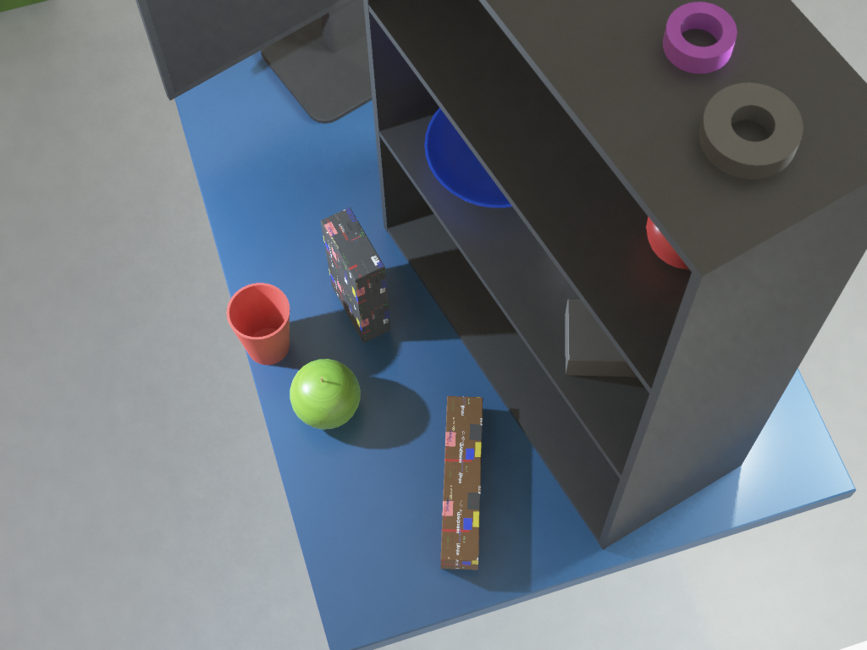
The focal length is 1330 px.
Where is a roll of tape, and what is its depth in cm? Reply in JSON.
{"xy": [707, 22], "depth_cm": 101.9}
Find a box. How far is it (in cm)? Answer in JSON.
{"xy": [461, 483], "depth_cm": 154.5}
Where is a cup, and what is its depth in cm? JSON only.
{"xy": [261, 320], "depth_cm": 165.4}
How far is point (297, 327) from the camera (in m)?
1.675
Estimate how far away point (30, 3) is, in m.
3.058
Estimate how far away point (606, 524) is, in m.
1.477
